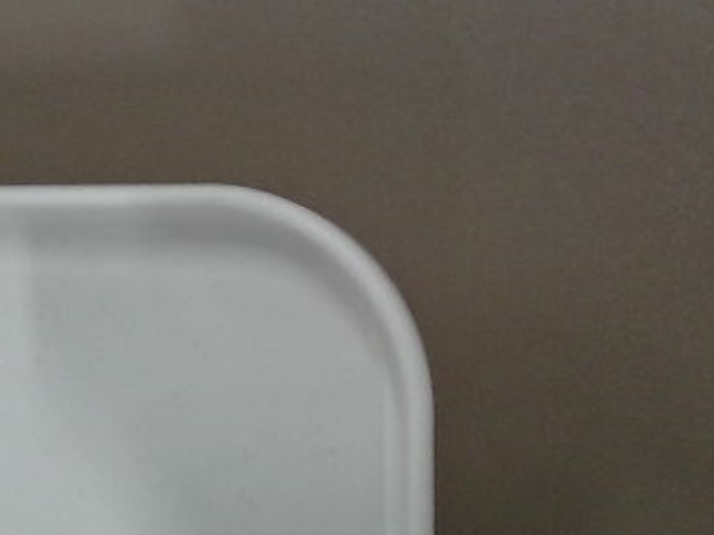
The spot at pixel (221, 351) lies at roughly 177 mm from the camera.
The real-world distance between the spot at pixel (69, 502) and the spot at pixel (54, 374) is approximately 26 mm.
The spot at pixel (384, 506) has a depth from the camera of 172 mm.
The distance from the camera to the spot at pixel (69, 502) is 180 mm.
